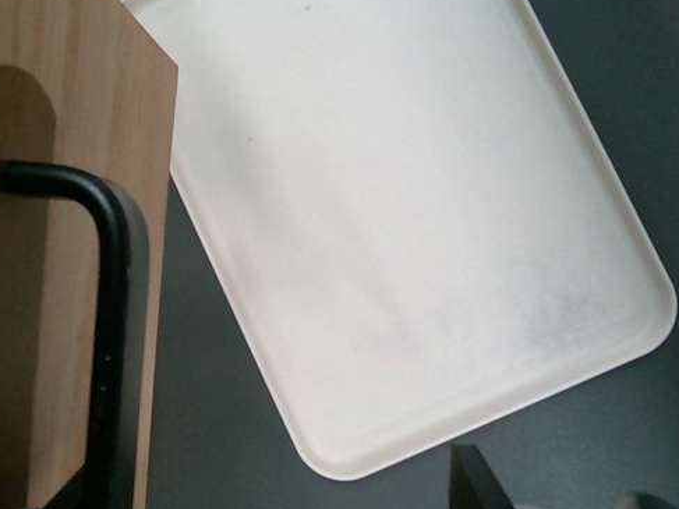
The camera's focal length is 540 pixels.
From the camera, how far is the black bar handle located at [115, 354]?
10.9 centimeters.
Under 20 centimeters from the camera, the point at [279, 456]?
Nope
If you measured straight from the point at [384, 135] to the point at [336, 89] with a ruler, what would you get?
The distance is about 4.7 centimeters.
How far does the camera sit from the point at [215, 39]?
Close to 38.4 centimeters.
Can you measure the point at [215, 39] to the black bar handle located at [115, 354]?
roughly 32.9 centimeters
